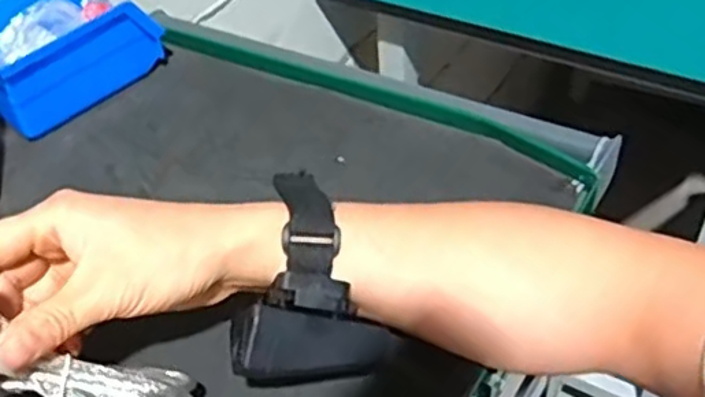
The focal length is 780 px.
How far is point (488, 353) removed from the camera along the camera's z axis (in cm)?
39.5

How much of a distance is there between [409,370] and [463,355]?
0.03 m

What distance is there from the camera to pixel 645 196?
6.325ft

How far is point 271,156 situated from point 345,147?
5.3 cm

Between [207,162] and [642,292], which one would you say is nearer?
[642,292]

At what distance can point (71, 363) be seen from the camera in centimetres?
34.5

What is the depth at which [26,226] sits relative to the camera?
1.146 feet

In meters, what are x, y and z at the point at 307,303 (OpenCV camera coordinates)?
(-0.021, 0.048, 0.355)

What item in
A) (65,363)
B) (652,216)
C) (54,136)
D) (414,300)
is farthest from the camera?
(652,216)

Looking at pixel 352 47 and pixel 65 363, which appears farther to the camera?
pixel 352 47

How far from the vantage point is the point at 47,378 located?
1.111ft

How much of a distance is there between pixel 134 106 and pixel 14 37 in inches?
4.02

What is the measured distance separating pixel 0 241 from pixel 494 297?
0.23m

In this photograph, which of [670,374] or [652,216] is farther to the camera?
[652,216]

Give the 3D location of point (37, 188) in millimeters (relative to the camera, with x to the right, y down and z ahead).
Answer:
(-225, -7, 545)

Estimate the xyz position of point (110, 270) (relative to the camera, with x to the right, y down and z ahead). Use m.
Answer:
(-0.108, 0.032, 0.340)

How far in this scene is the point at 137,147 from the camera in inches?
22.62

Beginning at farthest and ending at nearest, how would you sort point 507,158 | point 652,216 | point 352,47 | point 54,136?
point 652,216, point 352,47, point 54,136, point 507,158

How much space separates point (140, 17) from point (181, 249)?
307mm

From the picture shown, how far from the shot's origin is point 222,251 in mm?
358

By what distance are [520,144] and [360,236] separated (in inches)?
7.56

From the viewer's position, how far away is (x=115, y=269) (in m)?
0.34

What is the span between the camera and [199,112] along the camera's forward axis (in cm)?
59.8
